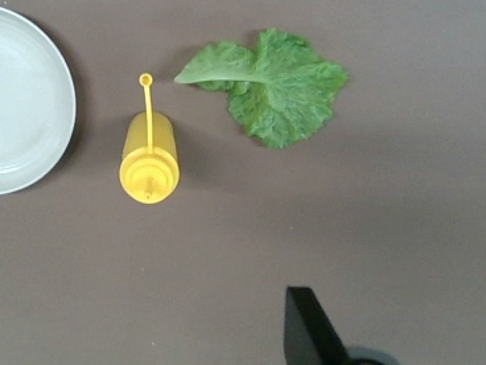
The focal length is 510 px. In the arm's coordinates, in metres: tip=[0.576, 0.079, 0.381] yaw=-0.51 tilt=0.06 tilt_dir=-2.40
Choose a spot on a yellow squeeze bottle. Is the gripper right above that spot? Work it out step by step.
Yellow squeeze bottle: pixel (151, 163)
Where the gripper would land: (166, 104)
Gap right in the image ≈ -0.009 m
Gap up in the image ≈ -0.022 m
Image right, in the arm's axes = (cos(yaw), sin(yaw)) = (cos(-0.51), sin(-0.51)) = (0.873, -0.488)
Image up, in the arm's axes = (-sin(yaw), cos(yaw)) = (0.488, 0.873)
Move = gap right × image right + gap up × image up = -0.009 × (0.873, -0.488) + (-0.022) × (0.488, 0.873) = (-0.019, -0.015) m
Goal = tip + move = (0.576, 0.079) + (-0.019, -0.015) = (0.557, 0.064) m
Length of the move = √((-0.019)² + (-0.015)²) = 0.024 m
Lined up (within 0.02 m)? 0.024 ≥ 0.02, so no
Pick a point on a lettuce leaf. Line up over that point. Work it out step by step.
Lettuce leaf: pixel (280, 86)
Where the gripper would land: (166, 104)
Gap right in the image ≈ 0.115 m
Gap up in the image ≈ 0.020 m
Image right, in the arm's axes = (cos(yaw), sin(yaw)) = (cos(-0.51), sin(-0.51)) = (0.873, -0.488)
Image up, in the arm's axes = (-sin(yaw), cos(yaw)) = (0.488, 0.873)
Move = gap right × image right + gap up × image up = 0.115 × (0.873, -0.488) + 0.020 × (0.488, 0.873) = (0.110, -0.039) m
Goal = tip + move = (0.576, 0.079) + (0.110, -0.039) = (0.686, 0.040) m
Length of the move = √(0.110² + (-0.039)²) = 0.117 m
Lined up before moving (within 0.02 m)? 0.117 ≥ 0.02, so no
